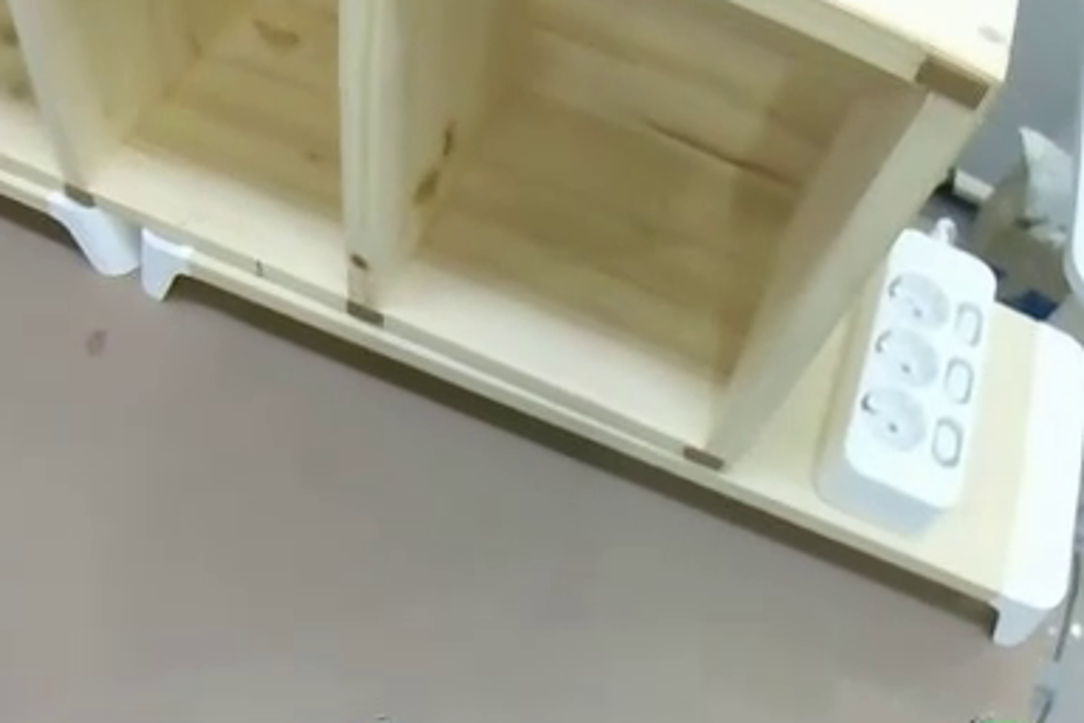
Q1. For a grab at the centre of this view, which way should the robot correct to get the strip, left or right?
A1. Right

Q2. Which way does the strip travel if it's shoved inward, toward the photo's middle, left or right?
A2. Left

